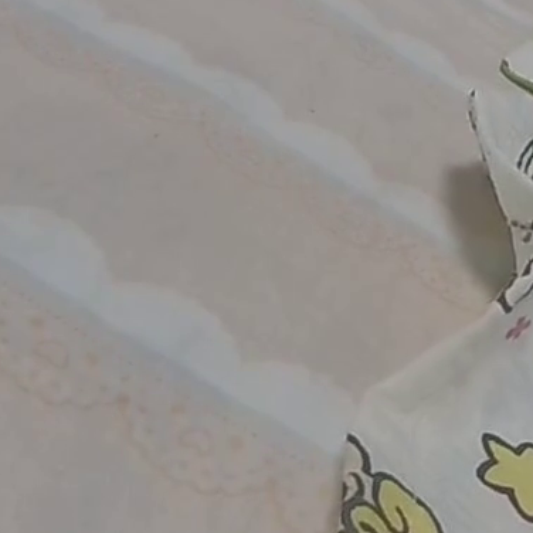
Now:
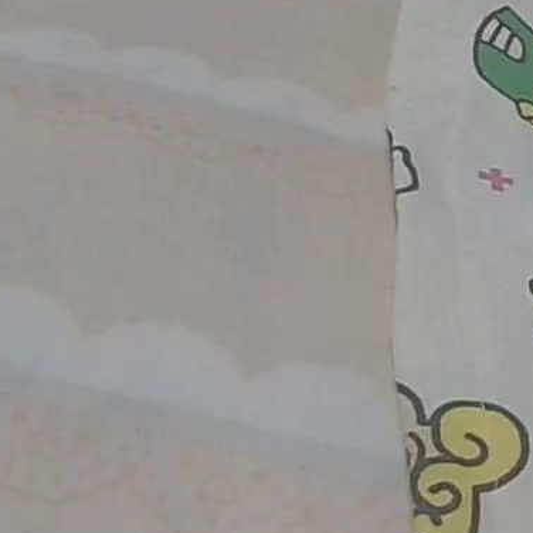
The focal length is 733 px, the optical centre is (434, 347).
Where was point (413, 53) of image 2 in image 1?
[362, 291]
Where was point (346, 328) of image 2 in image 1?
out of view
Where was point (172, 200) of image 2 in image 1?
out of view
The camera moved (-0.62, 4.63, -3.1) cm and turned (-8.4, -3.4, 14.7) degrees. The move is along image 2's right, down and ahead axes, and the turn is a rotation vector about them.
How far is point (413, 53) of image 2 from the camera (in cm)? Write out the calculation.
Same point in image 1: (362, 291)
Lens distortion: too large to triangulate
Depth by eye ≈ 18.6 cm
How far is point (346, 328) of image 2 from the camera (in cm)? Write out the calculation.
Same point in image 1: out of view, so can't triangulate
Depth by eye ≈ 13.2 cm
